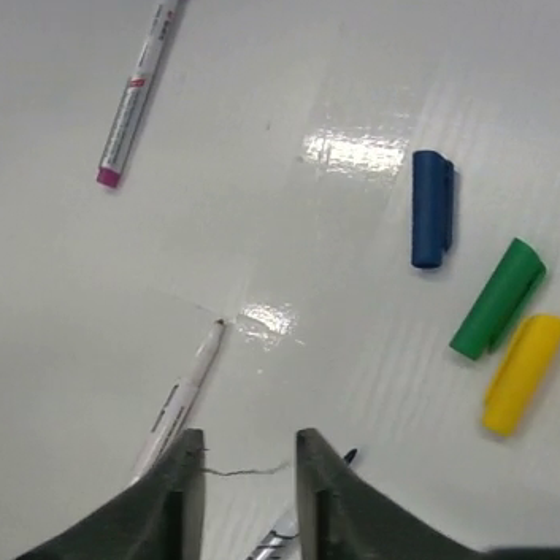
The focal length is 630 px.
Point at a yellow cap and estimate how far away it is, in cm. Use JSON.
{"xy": [538, 338], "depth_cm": 19.7}
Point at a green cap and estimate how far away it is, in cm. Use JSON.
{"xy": [517, 278], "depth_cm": 20.3}
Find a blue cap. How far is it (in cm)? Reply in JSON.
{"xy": [432, 172], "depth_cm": 22.0}
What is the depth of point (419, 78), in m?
0.237
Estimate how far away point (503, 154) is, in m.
0.218
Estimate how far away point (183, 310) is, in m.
0.282
